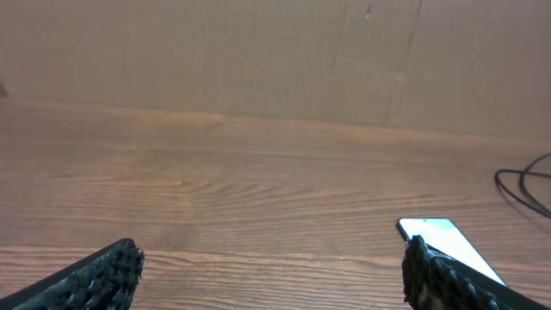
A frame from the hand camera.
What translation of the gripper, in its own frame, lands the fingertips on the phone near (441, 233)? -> 203 millimeters right, 165 millimeters down, 195 millimeters forward
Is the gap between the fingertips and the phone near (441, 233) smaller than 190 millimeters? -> No
